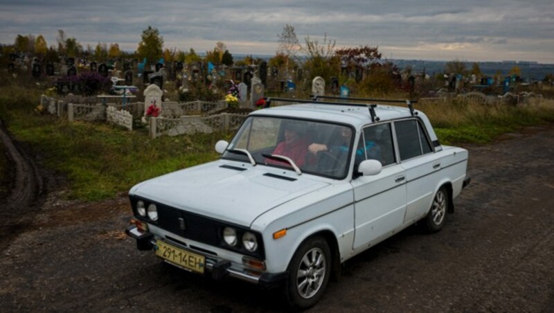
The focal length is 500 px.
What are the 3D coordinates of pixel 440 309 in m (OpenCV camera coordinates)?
(1.42, 1.32, 4.30)

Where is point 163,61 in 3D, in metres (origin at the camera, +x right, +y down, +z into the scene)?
(-9.24, -7.71, 40.41)

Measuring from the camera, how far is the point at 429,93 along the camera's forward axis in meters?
27.8

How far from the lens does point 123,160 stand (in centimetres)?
981

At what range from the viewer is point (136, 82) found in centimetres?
2781

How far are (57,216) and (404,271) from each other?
15.0 ft

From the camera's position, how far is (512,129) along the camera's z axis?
16453 millimetres

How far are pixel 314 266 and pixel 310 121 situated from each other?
5.11 feet

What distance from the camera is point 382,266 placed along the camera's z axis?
5.23 m

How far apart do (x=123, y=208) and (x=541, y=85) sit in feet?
134

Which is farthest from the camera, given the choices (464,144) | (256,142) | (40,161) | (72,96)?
(72,96)

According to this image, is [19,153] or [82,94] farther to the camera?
[82,94]

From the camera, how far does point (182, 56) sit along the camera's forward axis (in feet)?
198

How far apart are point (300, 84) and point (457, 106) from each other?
1083cm

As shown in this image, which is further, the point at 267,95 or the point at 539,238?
the point at 267,95

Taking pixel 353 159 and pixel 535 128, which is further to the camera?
pixel 535 128

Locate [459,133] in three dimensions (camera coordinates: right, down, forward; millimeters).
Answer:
(5358, -661, 14539)

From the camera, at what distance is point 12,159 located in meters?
10.2

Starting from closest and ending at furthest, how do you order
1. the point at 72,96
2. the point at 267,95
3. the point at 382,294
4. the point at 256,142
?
the point at 382,294, the point at 256,142, the point at 72,96, the point at 267,95

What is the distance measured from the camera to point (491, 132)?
15.3m

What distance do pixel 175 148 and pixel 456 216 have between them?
6493 millimetres

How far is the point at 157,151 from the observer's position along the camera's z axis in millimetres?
10734

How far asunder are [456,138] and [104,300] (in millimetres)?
12035
